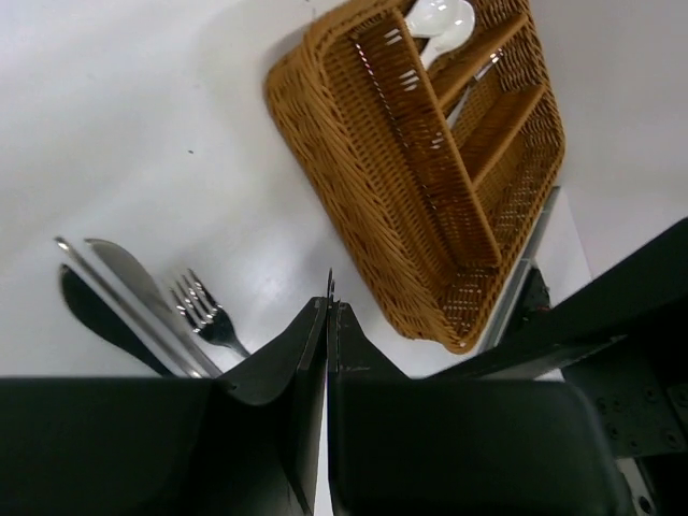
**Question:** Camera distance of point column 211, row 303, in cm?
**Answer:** roughly 26.8 cm

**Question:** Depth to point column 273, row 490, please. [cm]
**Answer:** roughly 7.1 cm

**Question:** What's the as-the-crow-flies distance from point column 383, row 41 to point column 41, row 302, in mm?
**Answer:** roughly 302 mm

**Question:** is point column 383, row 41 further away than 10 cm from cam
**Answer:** yes

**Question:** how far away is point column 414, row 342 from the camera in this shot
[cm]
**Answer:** roughly 42.0 cm

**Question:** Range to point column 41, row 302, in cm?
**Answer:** roughly 20.6 cm

